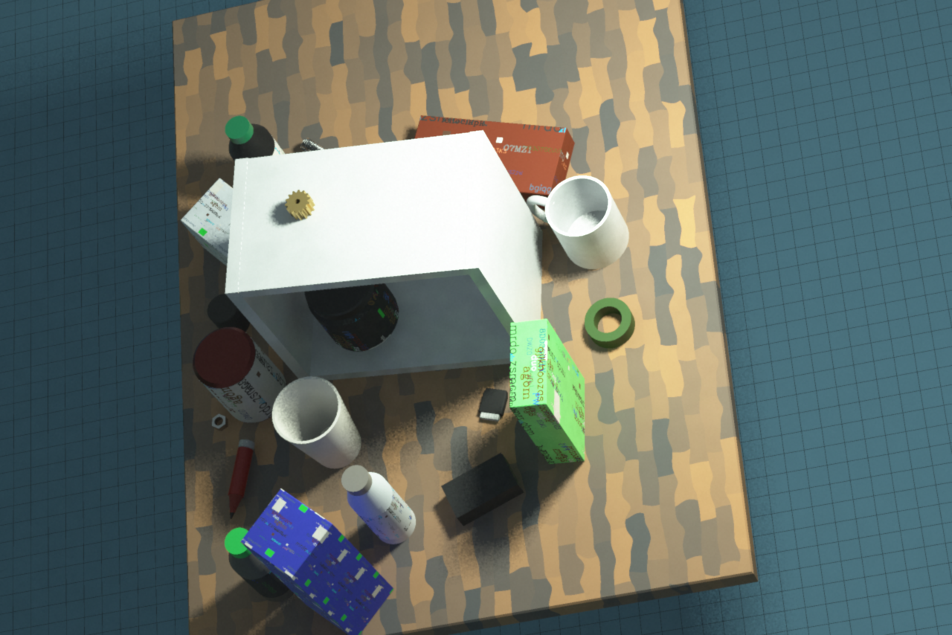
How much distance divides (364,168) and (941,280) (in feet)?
4.06

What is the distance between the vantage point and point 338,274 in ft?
9.17

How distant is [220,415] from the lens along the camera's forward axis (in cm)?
303.8

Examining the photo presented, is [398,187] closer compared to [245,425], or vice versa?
[398,187]

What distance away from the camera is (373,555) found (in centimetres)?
291.9

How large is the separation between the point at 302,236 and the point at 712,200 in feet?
4.10

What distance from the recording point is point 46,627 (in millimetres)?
3973

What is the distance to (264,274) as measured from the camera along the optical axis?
9.258ft

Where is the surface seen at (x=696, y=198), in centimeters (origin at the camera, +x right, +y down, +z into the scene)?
(24.7, -13.4, 299.1)

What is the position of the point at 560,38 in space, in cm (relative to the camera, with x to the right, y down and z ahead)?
(9.9, -32.8, 313.1)

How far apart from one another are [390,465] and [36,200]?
151.9 cm

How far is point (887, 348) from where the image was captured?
377.6 centimetres

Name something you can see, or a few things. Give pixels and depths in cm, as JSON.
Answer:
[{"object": "box", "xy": [317, 563], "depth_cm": 273.3}]

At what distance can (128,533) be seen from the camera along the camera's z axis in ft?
13.12

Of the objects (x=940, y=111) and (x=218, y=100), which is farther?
(x=940, y=111)

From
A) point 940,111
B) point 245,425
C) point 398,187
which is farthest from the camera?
point 940,111

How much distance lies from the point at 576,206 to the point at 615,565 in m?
0.42

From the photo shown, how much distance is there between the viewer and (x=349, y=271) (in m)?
2.79
